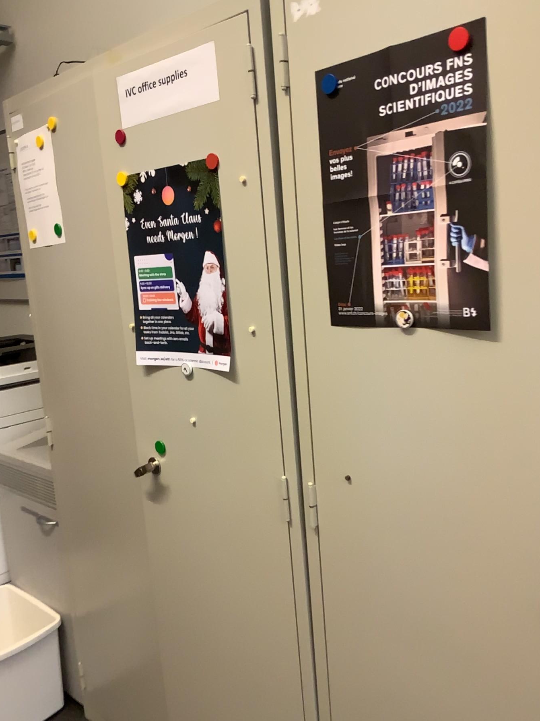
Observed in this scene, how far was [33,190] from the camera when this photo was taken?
1.74m

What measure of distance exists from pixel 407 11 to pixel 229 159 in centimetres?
42

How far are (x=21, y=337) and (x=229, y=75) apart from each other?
185 centimetres

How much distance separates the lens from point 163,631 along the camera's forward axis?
1.65m

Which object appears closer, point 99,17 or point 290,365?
point 290,365

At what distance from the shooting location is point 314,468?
1211 mm

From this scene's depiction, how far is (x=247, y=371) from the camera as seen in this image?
1278 mm

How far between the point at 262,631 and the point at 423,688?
0.39 m

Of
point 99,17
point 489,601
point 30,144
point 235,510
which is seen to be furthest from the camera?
point 99,17

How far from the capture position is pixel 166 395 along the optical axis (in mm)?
1460

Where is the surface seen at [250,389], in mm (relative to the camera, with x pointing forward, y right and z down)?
(1282, -38, 58)

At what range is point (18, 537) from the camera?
2.25 metres

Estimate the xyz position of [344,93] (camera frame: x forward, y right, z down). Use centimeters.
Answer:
(101, 12, -42)

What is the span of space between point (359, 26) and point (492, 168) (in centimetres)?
32

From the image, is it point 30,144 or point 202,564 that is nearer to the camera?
point 202,564

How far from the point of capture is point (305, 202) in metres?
1.11

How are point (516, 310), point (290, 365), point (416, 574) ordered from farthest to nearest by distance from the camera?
point (290, 365)
point (416, 574)
point (516, 310)

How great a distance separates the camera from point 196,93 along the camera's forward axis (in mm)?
1226

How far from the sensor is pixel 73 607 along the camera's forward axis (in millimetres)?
2035

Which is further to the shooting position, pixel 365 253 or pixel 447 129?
pixel 365 253

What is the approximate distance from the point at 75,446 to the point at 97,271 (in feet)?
1.78

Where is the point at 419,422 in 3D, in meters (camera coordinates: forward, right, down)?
(1.03, 0.24, 0.10)

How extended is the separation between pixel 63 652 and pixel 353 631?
1.33m
